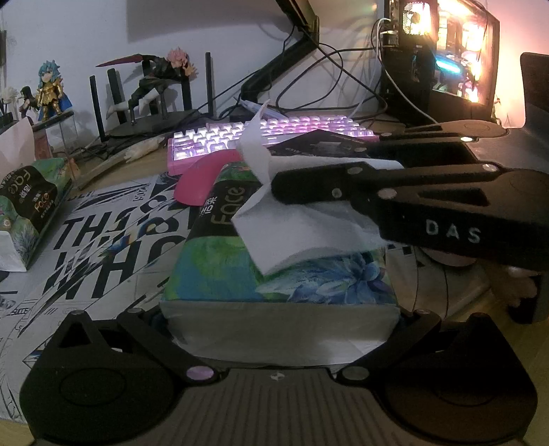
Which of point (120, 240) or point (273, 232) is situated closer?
point (273, 232)

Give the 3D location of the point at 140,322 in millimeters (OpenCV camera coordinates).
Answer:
(-48, 35, 81)

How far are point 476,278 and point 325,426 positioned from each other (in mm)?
190

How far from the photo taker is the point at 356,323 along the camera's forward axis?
0.299ft

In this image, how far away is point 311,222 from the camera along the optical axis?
10.3cm

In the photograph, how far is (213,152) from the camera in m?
0.275

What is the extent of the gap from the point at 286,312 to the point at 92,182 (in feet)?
1.158

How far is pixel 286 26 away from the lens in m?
0.502

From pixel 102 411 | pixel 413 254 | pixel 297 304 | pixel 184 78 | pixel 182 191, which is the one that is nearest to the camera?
pixel 102 411

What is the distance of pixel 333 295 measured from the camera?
0.295ft

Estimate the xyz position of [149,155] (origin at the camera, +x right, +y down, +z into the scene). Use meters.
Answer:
(-0.195, -0.107, 0.371)

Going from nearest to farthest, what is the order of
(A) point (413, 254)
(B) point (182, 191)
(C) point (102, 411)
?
(C) point (102, 411), (A) point (413, 254), (B) point (182, 191)

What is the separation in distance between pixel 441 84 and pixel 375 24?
338mm

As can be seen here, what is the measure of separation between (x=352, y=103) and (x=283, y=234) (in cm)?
67.9

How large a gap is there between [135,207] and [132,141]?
0.234 meters

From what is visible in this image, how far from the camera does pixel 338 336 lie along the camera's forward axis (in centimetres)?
9.4

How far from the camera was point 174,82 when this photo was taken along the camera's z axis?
511 mm

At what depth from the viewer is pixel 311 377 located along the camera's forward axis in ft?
0.187

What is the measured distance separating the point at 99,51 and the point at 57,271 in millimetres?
529

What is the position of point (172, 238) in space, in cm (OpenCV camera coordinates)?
(-8.4, 1.2, 20.5)

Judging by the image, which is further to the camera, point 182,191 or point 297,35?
point 297,35

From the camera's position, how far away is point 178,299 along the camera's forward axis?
0.093 m
